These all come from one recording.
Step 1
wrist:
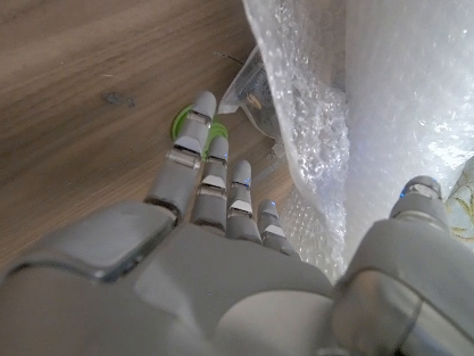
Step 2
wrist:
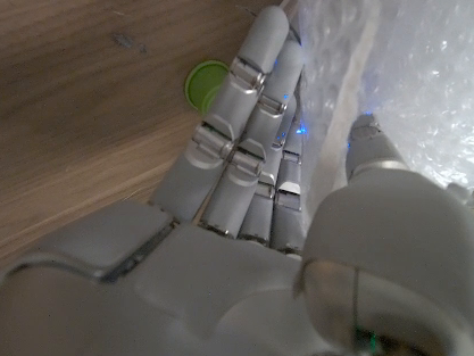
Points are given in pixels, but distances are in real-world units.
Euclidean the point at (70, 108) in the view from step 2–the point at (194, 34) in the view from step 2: 4.5 inches
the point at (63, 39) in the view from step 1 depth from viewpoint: 6.9 inches
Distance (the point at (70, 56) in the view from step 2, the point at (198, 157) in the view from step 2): 6.3 inches
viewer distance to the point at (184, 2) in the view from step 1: 8.0 inches
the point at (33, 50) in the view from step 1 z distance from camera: 6.8 inches
